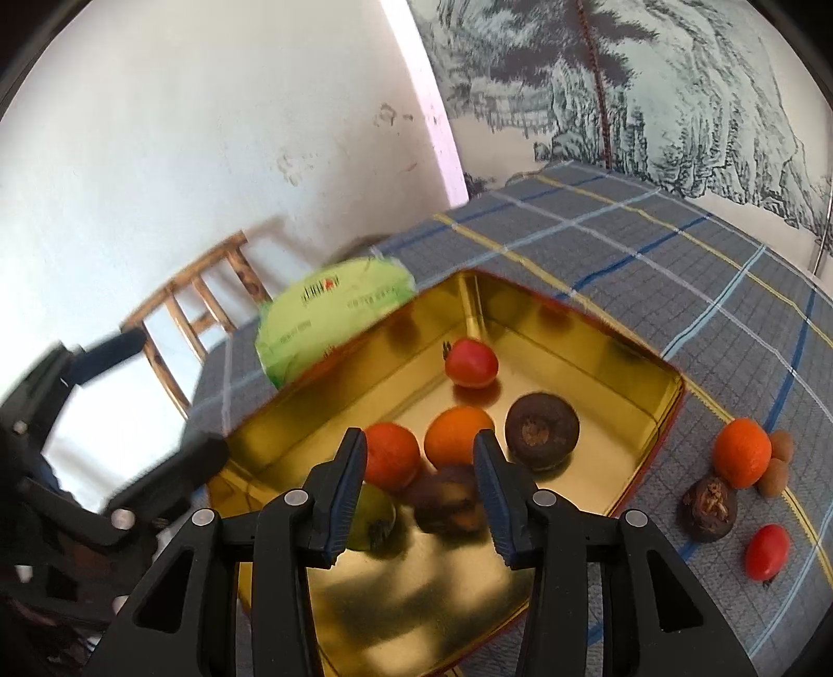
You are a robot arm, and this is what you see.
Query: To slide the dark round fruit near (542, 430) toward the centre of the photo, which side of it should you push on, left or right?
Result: right
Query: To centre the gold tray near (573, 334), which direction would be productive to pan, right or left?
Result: right
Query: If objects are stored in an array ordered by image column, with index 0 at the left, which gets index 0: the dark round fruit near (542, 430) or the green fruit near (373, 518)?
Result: the green fruit
